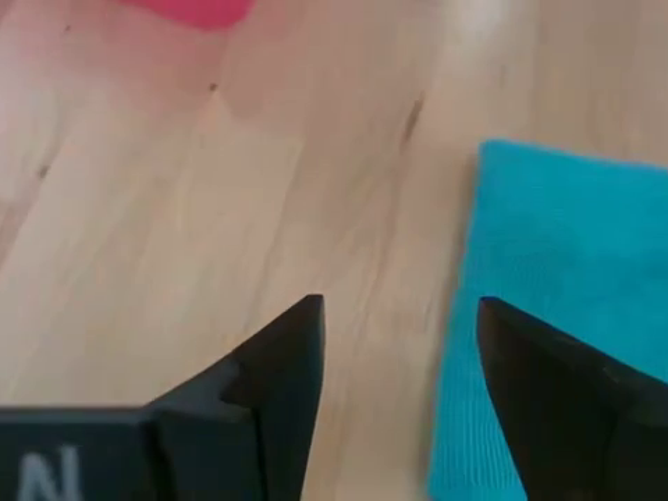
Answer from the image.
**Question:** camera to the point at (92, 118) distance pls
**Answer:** Estimated at 0.193 metres.

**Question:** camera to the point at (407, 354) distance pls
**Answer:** Estimated at 0.174 metres.

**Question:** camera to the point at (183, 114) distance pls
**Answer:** Estimated at 0.197 metres.

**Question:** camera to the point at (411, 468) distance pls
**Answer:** Estimated at 0.163 metres.

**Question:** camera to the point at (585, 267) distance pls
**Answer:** Estimated at 0.183 metres.

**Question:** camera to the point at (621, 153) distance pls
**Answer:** Estimated at 0.209 metres.

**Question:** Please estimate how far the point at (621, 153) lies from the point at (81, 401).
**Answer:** ~0.253 metres

